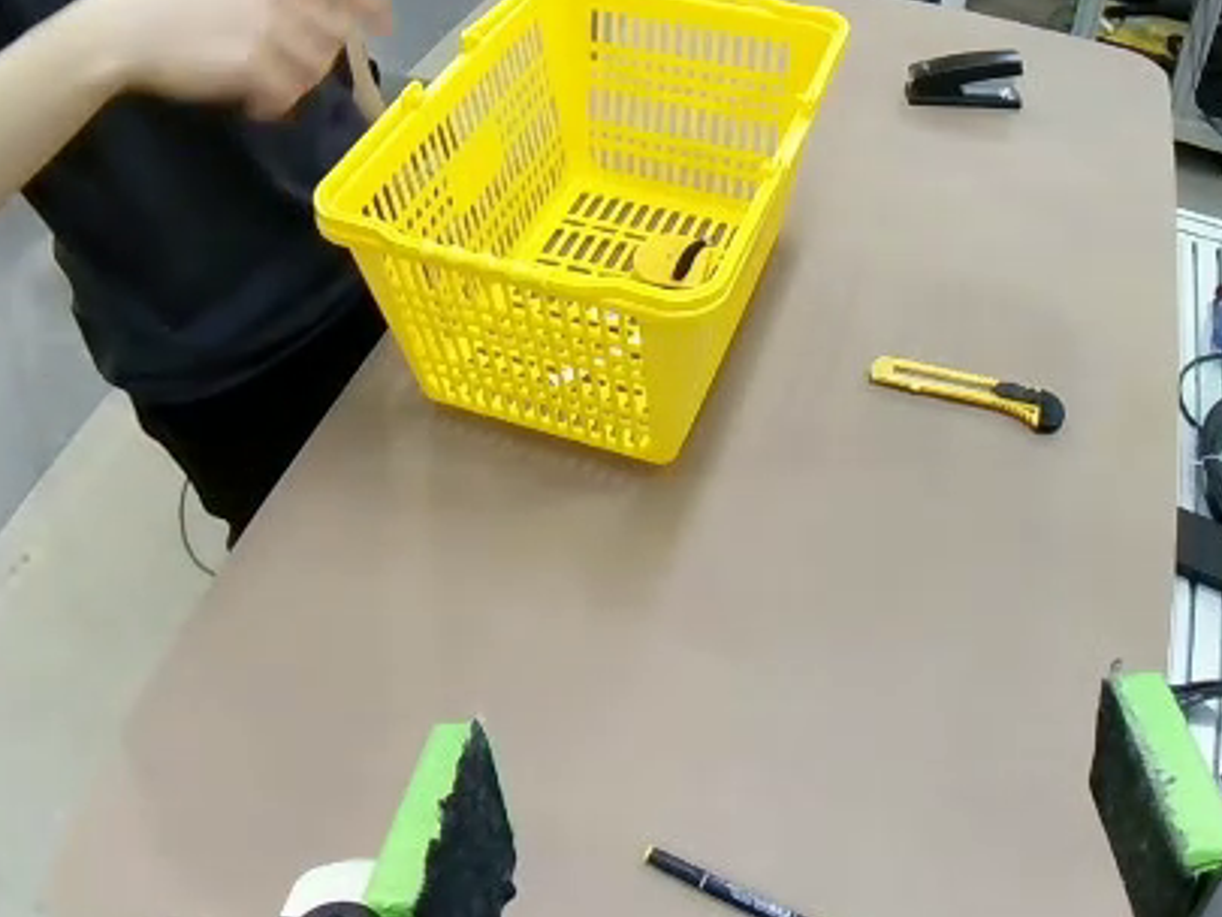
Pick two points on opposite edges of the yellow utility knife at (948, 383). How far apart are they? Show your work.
Actual span ≈ 14.3 cm
Endpoints: (876, 362), (1064, 418)
Span in the image = √((1064 - 876)² + (418 - 362)²) = 196 px
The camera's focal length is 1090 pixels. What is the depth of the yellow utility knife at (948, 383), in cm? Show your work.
Distance = focal length · actual span / span in the image = 1090 · 14.3 / 196 = 79.5 cm
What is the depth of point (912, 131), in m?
1.02
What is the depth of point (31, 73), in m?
0.47
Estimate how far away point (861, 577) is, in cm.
67.7
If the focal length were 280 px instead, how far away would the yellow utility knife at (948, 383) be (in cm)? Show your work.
Distance = focal length · actual span / span in the image = 280 · 14.3 / 196 = 20.4 cm
